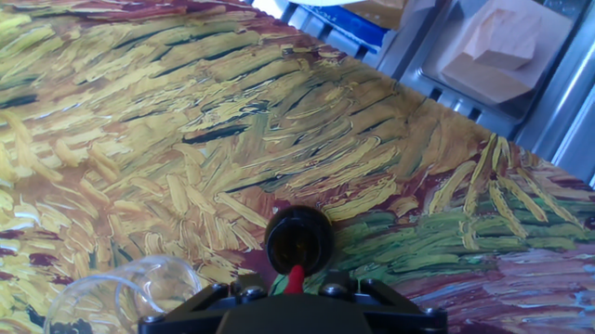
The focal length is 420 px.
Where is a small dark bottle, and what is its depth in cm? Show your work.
Position in the image: (299, 243)
Edges: (264, 239), (333, 242)
Apparent size = sqrt((333 - 264)^2 + (242 - 239)^2) = 69 px
True size: about 5.2 cm
Distance from the camera = focal length * true size / apparent size = 420 * 5.2 / 69 = 31.7 cm
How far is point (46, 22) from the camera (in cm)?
41.1
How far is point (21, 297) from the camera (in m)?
0.40
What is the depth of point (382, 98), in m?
0.39
